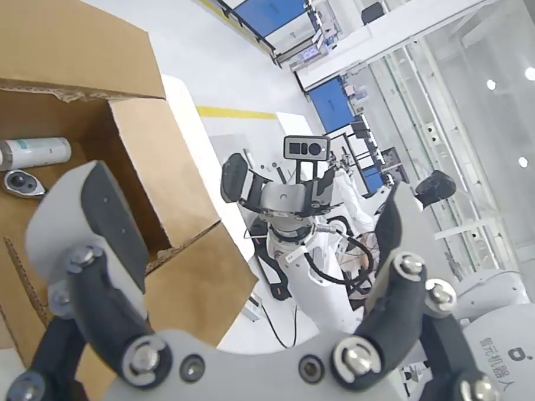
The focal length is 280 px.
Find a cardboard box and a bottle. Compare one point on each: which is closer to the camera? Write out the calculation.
Cardboard box: at (44, 34), depth ≈ 30.4 cm
Bottle: at (25, 153), depth ≈ 35.9 cm
Depths: 30.4 < 35.9
Answer: cardboard box
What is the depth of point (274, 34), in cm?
503.9
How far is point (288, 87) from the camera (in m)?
5.810
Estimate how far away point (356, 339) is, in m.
0.061
